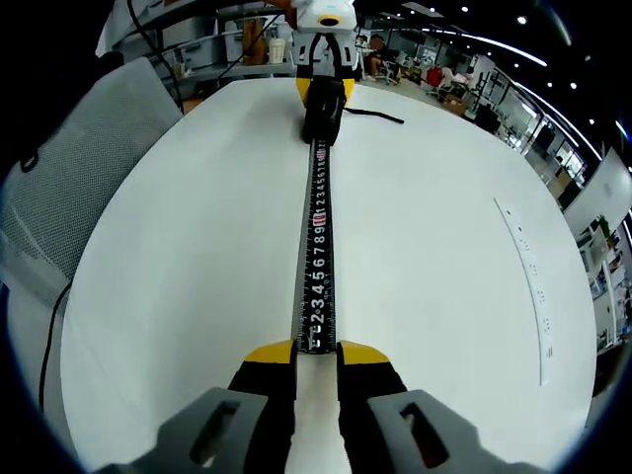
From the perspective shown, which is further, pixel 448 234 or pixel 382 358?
pixel 448 234

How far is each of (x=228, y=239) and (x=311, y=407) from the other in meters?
0.141

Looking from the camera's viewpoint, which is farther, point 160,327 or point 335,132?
point 335,132

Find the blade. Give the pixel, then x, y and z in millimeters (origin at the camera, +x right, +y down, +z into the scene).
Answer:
(316, 258), at (-2, 10, 154)

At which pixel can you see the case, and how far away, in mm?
(322, 114), 212 mm

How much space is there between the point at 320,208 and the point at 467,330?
0.559 ft

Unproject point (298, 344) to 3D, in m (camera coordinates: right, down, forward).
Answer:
(-0.013, 0.062, 0.119)

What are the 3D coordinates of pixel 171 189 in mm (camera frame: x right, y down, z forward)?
(-166, -62, 186)

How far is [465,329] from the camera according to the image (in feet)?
0.450

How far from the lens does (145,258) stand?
141 millimetres

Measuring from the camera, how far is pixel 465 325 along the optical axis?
139 mm

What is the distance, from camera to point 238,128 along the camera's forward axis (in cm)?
26.1

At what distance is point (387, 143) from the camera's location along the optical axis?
0.272 m

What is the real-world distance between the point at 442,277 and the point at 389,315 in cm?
6.6

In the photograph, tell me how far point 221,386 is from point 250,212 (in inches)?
5.61

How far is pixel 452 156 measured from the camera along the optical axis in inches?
11.54

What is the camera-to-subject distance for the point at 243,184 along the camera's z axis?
196 mm

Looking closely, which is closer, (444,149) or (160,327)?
(160,327)

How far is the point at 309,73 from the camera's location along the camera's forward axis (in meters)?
0.226
